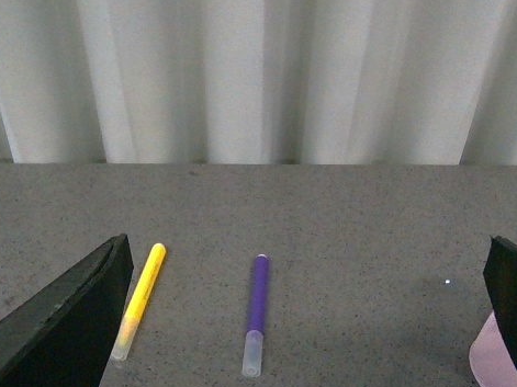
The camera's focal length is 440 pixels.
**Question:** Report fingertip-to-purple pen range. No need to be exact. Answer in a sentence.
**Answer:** The gap between the jaw tips and the purple pen is about 14 in.

